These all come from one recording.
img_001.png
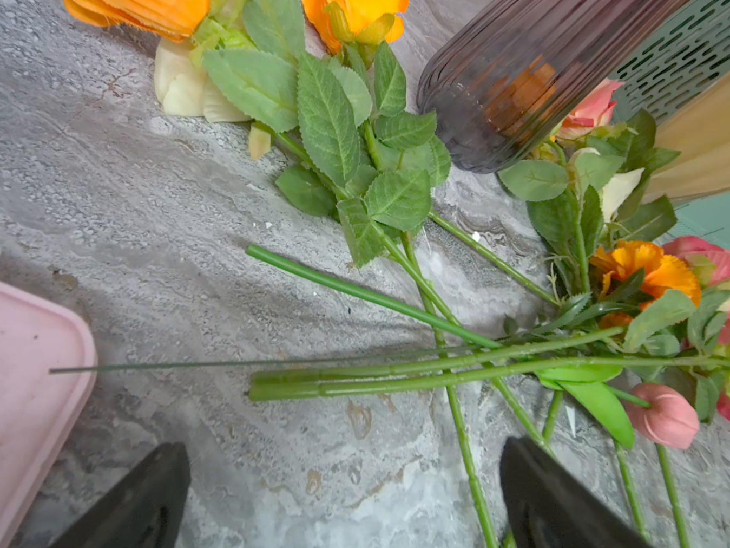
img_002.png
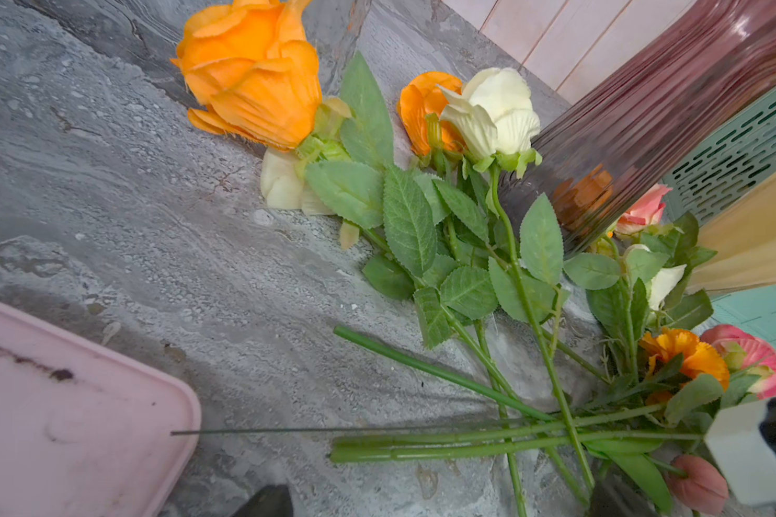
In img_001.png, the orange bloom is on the right.
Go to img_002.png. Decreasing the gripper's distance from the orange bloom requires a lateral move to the left.
